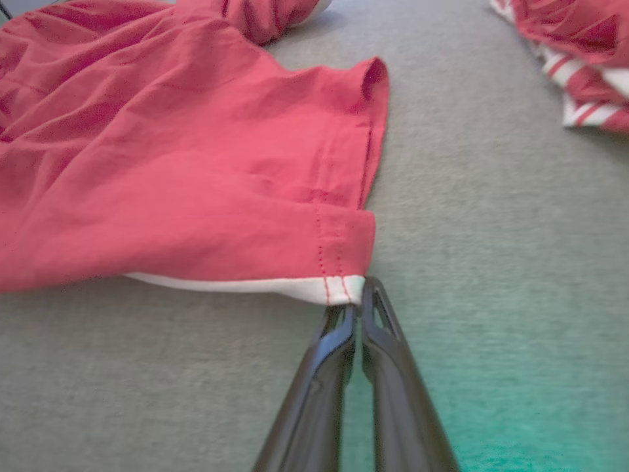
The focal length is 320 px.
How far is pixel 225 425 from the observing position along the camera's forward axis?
9.8cm

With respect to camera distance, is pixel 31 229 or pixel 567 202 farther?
pixel 31 229

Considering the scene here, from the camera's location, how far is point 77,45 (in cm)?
23.8

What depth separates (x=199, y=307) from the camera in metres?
0.122

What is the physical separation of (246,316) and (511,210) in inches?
4.11

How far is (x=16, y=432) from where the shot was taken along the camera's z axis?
0.116 metres

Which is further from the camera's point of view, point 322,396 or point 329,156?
point 329,156

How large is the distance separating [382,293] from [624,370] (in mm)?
73

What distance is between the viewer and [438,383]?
89mm

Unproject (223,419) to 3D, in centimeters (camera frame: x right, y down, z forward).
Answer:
(-2.8, 5.7, 10.0)

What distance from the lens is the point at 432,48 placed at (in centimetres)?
19.1

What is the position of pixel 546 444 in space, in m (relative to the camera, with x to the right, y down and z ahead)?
(0.062, 0.056, 0.075)

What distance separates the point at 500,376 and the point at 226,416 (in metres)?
0.084

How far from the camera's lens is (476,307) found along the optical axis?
0.098 m

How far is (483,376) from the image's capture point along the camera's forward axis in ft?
0.285

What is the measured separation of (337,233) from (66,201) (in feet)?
0.359

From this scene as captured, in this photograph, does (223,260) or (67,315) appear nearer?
(223,260)
